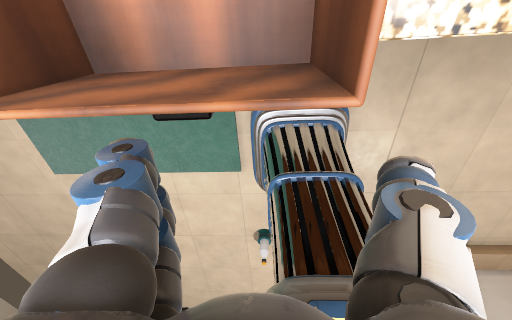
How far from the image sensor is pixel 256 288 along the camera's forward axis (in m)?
2.077

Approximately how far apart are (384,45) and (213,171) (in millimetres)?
1084

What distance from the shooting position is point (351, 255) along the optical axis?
17.62 inches

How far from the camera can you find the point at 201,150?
1.207 metres

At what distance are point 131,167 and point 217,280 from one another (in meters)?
2.315

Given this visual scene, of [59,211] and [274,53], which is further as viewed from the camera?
[59,211]

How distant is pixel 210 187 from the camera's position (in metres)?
1.393

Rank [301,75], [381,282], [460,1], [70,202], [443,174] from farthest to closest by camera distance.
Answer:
[70,202] → [443,174] → [460,1] → [301,75] → [381,282]

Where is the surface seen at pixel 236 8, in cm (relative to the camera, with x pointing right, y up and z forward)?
(-0.9, 7.0, 9.5)

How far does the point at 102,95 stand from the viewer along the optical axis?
2.64 inches

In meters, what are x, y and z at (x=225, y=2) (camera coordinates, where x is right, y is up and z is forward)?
(-0.014, 0.073, 0.094)

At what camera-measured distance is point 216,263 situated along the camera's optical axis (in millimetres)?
1875

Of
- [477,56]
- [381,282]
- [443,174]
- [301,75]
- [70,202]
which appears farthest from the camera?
[70,202]

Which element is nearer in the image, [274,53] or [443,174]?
[274,53]

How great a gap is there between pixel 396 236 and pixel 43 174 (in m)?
2.014

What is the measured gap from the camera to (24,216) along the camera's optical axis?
1.652m

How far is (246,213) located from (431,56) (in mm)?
1350

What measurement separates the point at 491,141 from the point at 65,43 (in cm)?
171.5

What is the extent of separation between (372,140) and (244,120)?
726 millimetres

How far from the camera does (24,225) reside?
1.715 meters

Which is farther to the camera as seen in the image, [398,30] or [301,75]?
[398,30]

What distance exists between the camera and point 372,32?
44 mm

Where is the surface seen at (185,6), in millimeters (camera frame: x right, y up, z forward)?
(-33, 72, 96)
